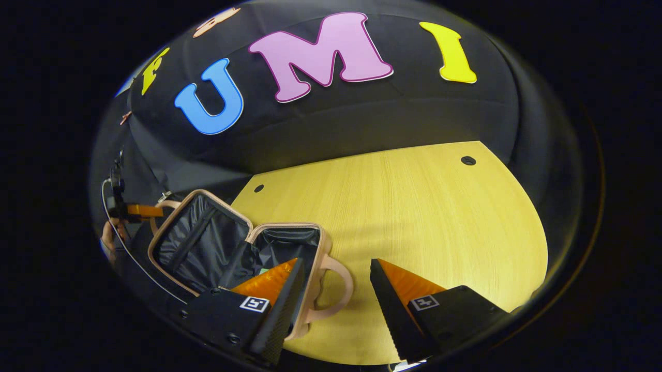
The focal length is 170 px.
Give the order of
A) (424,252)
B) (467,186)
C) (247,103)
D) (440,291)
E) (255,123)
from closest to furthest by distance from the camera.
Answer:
(440,291), (424,252), (467,186), (247,103), (255,123)

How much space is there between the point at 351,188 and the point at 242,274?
42.4 centimetres

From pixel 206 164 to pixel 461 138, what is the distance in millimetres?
1212

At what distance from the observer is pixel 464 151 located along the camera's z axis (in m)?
0.447

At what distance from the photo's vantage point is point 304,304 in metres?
0.217

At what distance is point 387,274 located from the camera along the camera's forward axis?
0.353 feet

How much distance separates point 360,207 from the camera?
44.7cm

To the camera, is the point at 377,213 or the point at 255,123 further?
the point at 255,123

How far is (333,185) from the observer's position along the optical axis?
561 mm

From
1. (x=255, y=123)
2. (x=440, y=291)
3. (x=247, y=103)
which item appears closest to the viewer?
(x=440, y=291)

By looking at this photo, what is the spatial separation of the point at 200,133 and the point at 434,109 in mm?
938

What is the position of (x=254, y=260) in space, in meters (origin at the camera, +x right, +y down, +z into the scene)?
(-0.208, 0.212, 0.371)

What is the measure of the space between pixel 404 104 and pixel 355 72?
18.5 centimetres

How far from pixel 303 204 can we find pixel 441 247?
0.427 m

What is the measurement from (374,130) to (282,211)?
1.484 feet

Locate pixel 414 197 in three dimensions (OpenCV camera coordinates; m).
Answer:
(0.220, 0.021, 0.403)

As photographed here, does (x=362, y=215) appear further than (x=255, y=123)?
No

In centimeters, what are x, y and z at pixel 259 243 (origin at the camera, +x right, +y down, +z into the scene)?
(-20.5, 17.0, 41.6)

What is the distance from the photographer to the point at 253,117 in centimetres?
49.3

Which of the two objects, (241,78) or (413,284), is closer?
(413,284)

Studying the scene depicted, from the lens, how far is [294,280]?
0.104m

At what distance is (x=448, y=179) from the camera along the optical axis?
400 millimetres

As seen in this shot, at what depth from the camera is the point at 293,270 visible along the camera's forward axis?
0.381ft
